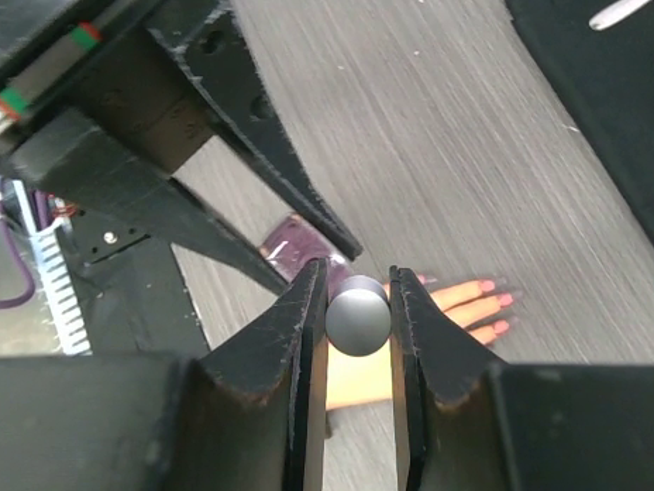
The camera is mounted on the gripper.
### camera to the spot at pixel <408, 196> distance pls
approx. 484 mm

### Tell me the distance between the spot at pixel <565, 83> and the spot at pixel <330, 423>.
approx. 354 mm

### If you measured straight from the spot at pixel <355, 431> to the spot at pixel <193, 162> with a ruler, what would you get?
approx. 285 mm

### How far is the spot at pixel <433, 4> to the spot at pixel <268, 361>?
approx. 504 mm

### Along the viewing direction, how far away is the spot at pixel <268, 361>?
approx. 81 mm

### Estimate the distance from the camera to the spot at pixel <355, 431>.
approx. 463 mm

